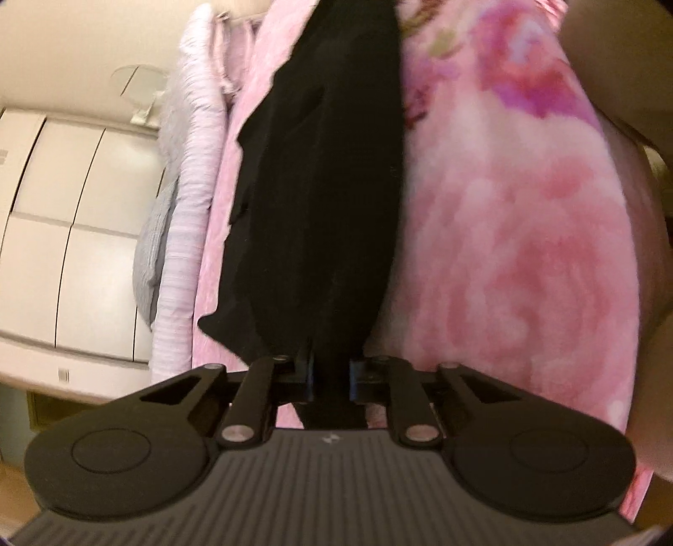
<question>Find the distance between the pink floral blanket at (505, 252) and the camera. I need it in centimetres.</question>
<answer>9.4 cm.</answer>
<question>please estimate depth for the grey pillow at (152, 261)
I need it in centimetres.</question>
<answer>77.2 cm.</answer>
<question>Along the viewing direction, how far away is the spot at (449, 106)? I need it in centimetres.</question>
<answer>12.1 cm.</answer>
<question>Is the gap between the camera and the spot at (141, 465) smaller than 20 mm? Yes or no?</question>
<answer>No.</answer>
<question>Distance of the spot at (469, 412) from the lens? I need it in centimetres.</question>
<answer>6.3 cm.</answer>
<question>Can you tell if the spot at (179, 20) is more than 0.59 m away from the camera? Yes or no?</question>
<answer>Yes.</answer>
